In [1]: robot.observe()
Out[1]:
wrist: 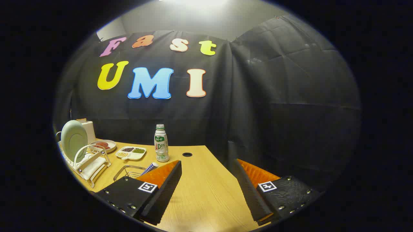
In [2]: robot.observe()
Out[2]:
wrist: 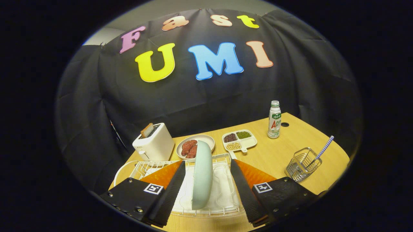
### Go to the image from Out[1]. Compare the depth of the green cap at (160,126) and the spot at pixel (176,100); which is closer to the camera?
The green cap at (160,126).

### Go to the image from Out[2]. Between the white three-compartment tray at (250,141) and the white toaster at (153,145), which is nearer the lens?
The white toaster.

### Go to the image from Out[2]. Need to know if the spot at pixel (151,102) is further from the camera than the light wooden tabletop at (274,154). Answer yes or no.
Yes.

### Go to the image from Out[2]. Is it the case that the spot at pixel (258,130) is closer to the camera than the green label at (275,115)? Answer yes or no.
No.

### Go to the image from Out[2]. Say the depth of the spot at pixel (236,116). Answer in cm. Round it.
Approximately 81 cm.

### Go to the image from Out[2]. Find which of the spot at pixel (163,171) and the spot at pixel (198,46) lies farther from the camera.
The spot at pixel (198,46).

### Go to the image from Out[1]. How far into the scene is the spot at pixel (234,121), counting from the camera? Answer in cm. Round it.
Approximately 94 cm.

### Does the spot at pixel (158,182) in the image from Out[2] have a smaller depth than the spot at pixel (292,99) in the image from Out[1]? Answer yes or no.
Yes.

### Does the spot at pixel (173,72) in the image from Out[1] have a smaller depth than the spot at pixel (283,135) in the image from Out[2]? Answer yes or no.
No.

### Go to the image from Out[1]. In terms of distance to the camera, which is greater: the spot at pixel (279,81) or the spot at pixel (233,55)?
The spot at pixel (233,55).

